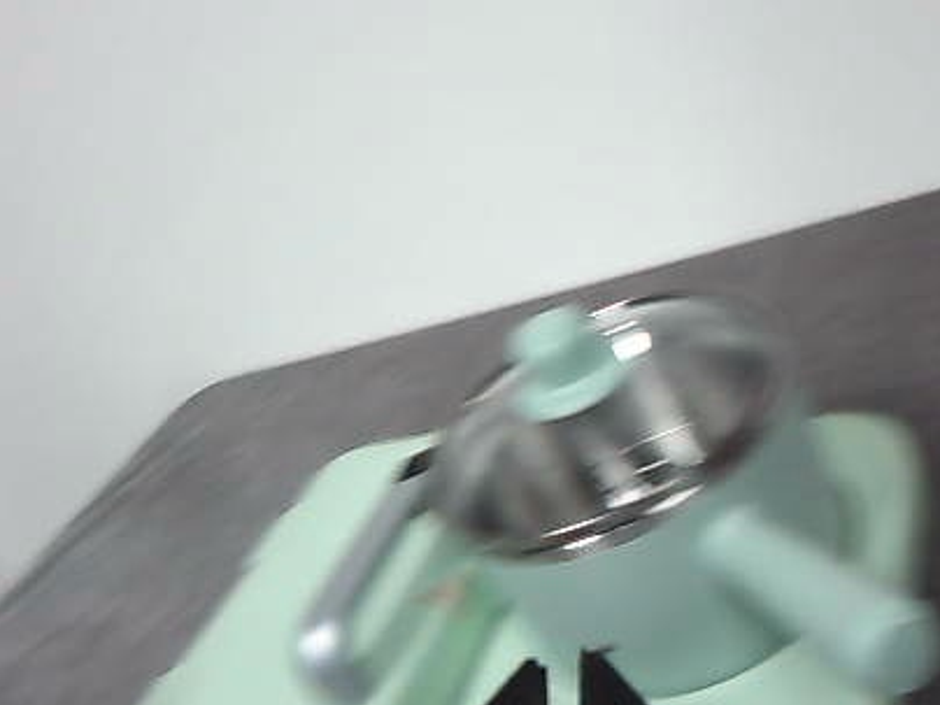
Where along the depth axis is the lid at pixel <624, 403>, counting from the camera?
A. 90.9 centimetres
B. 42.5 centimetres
B. 42.5 centimetres
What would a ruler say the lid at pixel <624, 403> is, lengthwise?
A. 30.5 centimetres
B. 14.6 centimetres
B. 14.6 centimetres
